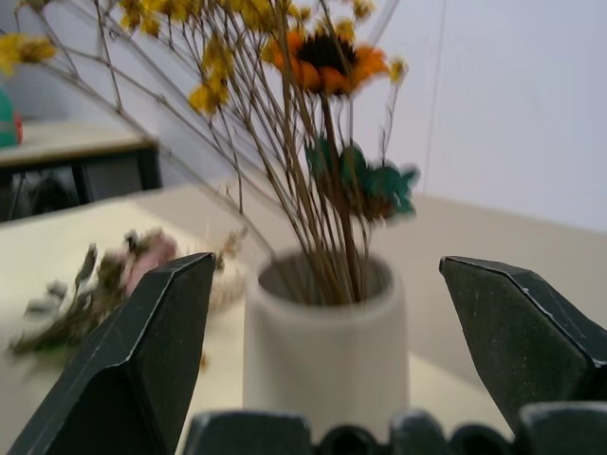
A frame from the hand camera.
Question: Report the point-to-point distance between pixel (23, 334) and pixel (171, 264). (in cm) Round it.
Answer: 33

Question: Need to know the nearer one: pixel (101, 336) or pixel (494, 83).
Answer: pixel (101, 336)

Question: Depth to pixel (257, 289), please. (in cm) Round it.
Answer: 15

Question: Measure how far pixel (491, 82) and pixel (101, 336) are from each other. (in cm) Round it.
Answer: 63

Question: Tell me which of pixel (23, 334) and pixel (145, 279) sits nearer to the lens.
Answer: pixel (145, 279)

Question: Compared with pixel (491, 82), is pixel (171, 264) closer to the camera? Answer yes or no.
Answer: yes

